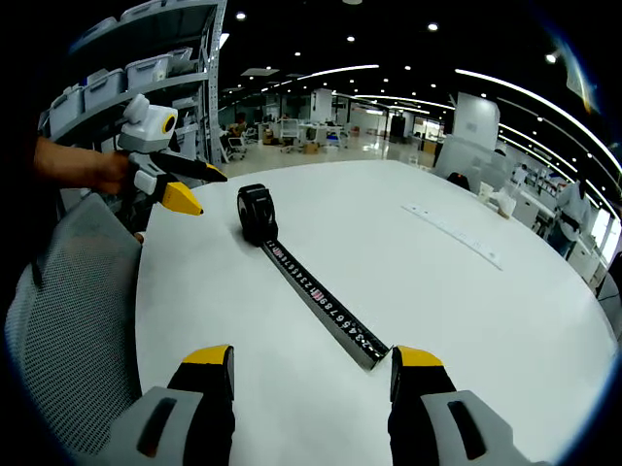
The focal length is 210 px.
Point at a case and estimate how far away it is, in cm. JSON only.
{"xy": [258, 213], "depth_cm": 29.5}
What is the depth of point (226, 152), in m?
3.68
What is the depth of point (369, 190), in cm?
55.3
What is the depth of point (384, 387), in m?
0.15
